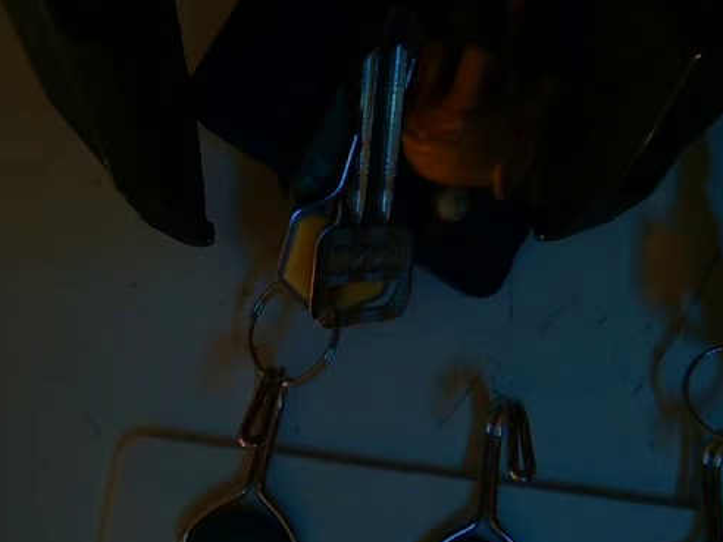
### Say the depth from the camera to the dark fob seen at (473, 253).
4.7 inches.

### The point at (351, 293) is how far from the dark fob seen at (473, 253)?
1.1 inches.

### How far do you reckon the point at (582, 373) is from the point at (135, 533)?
3.8 inches.

